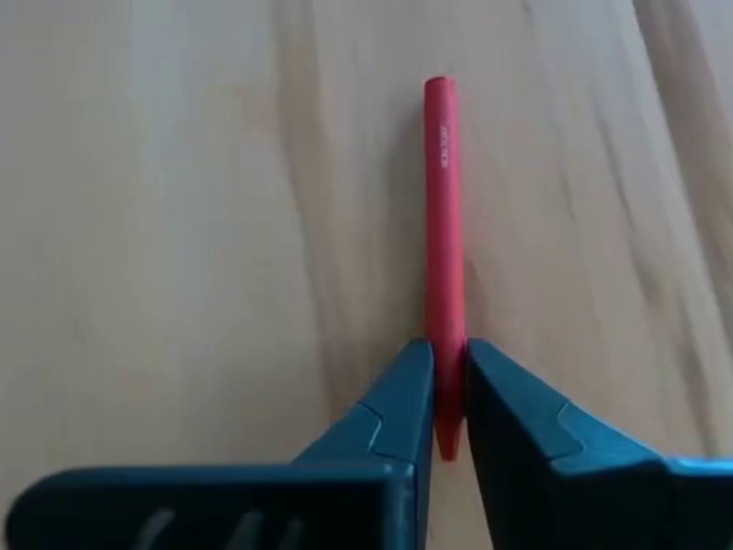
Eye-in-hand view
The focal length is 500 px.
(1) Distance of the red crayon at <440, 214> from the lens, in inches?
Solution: Maybe 4.0 inches.
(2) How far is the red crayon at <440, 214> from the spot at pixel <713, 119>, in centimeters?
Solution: Close to 7.6 centimeters.
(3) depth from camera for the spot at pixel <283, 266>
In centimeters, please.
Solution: Roughly 10.8 centimeters.
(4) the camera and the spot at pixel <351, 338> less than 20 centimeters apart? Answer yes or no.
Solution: Yes
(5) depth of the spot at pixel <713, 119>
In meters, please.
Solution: Its depth is about 0.115 meters.
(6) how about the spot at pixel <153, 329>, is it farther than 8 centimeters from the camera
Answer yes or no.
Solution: Yes
